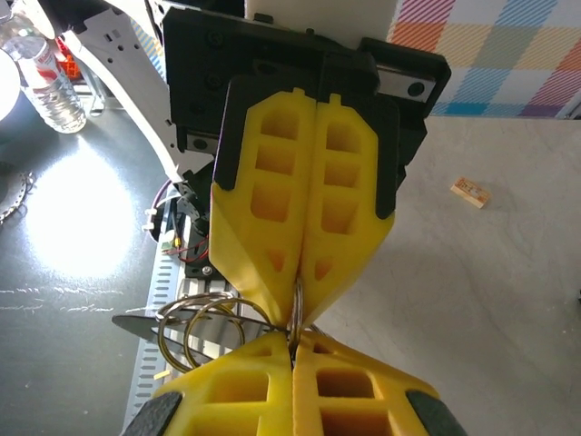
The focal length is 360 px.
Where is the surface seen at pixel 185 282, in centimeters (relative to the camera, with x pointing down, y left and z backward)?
(9.5, 15.0, -53.1)

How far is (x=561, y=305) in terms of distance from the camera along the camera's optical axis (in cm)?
53.7

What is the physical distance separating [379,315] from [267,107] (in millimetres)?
474

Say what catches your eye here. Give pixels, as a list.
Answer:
- thin keyring [195, 329]

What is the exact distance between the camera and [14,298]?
505 millimetres

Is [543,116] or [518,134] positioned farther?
[543,116]

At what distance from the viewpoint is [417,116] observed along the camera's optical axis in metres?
0.140

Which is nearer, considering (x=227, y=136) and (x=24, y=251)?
(x=227, y=136)

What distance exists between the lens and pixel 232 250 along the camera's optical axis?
0.306 feet

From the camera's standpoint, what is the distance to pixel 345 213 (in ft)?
0.321

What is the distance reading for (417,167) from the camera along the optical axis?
26.09 inches

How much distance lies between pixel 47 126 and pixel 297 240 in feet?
2.493

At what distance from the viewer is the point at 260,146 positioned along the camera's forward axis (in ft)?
0.316

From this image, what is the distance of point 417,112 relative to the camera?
13.9 centimetres

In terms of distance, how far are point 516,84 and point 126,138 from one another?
799 mm

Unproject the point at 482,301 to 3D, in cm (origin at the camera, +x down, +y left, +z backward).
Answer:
(12.4, -29.7, -53.6)

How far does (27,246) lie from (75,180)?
0.437 ft

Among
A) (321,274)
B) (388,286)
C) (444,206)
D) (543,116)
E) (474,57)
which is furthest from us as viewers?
(543,116)
